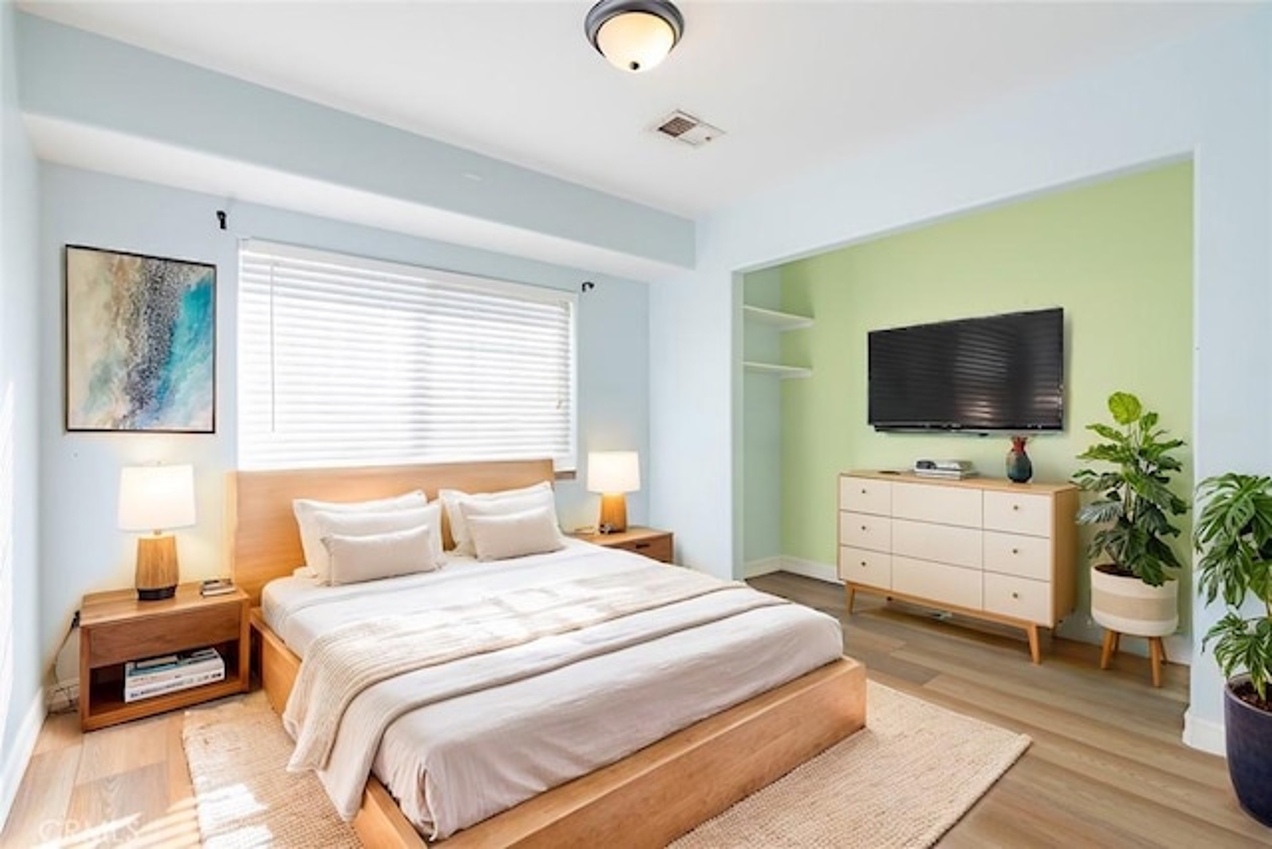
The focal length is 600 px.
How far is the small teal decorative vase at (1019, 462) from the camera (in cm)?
355.5
